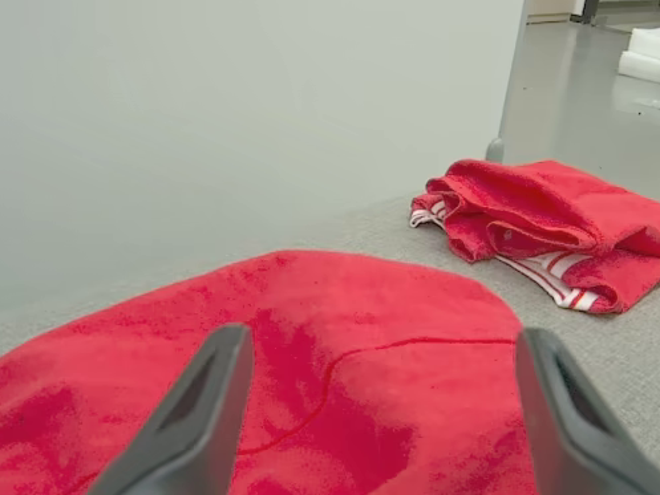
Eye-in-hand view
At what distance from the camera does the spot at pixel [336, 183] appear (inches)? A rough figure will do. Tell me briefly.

Depth: 37 inches.

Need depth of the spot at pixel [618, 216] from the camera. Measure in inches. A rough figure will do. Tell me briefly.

Close to 18 inches.

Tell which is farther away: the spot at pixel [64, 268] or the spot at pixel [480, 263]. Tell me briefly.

That's the spot at pixel [64, 268].

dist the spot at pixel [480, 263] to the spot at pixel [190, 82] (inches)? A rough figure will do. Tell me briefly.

Around 16 inches.

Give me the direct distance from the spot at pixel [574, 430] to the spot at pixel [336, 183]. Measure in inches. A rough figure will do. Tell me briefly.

I get 34 inches.

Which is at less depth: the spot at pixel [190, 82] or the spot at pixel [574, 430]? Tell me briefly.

Closer: the spot at pixel [574, 430]

